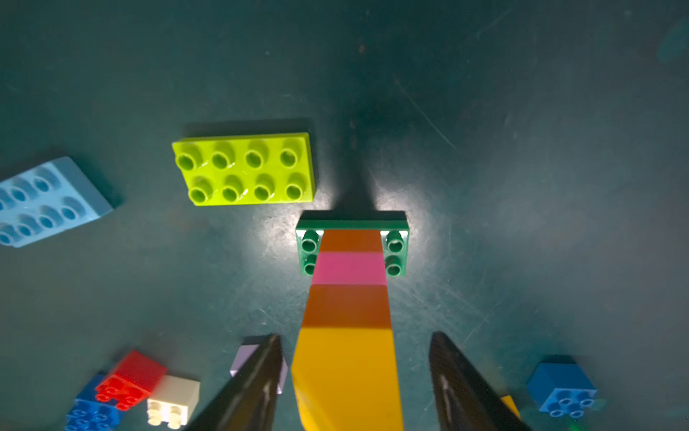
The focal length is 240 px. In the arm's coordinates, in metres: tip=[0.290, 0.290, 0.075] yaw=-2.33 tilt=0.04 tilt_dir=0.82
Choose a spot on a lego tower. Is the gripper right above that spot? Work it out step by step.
Lego tower: pixel (346, 298)
Spot straight below the gripper: (354, 250)
Gap right in the image ≈ -0.002 m
Gap up in the image ≈ 0.022 m, after correcting for the viewing angle (in raw pixels, the point is below the landing spot)
Image right, in the arm's axes = (cos(yaw), sin(yaw)) = (cos(-2.33), sin(-2.33)) = (-0.688, -0.725)
Image up, in the arm's axes = (-sin(yaw), cos(yaw)) = (0.725, -0.688)
Move = gap right × image right + gap up × image up = -0.002 × (-0.688, -0.725) + 0.022 × (0.725, -0.688) = (0.017, -0.014) m
New position = tip + move = (0.290, 0.290) + (0.017, -0.014) = (0.307, 0.276) m
Distance to move = √(0.017² + (-0.014)²) = 0.022 m
Lined up (within 0.02 m)? 0.022 ≥ 0.02, so no
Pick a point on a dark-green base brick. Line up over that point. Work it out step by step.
Dark-green base brick: pixel (309, 242)
Spot straight below the gripper: (354, 250)
Gap right in the image ≈ -0.026 m
Gap up in the image ≈ 0.011 m
Image right, in the arm's axes = (cos(yaw), sin(yaw)) = (cos(-2.33), sin(-2.33)) = (-0.688, -0.725)
Image up, in the arm's axes = (-sin(yaw), cos(yaw)) = (0.725, -0.688)
Move = gap right × image right + gap up × image up = -0.026 × (-0.688, -0.725) + 0.011 × (0.725, -0.688) = (0.026, 0.011) m
New position = tip + move = (0.290, 0.290) + (0.026, 0.011) = (0.316, 0.301) m
Distance to move = √(0.026² + 0.011²) = 0.028 m
Already lined up (within 0.02 m)? 0.028 ≥ 0.02, so no
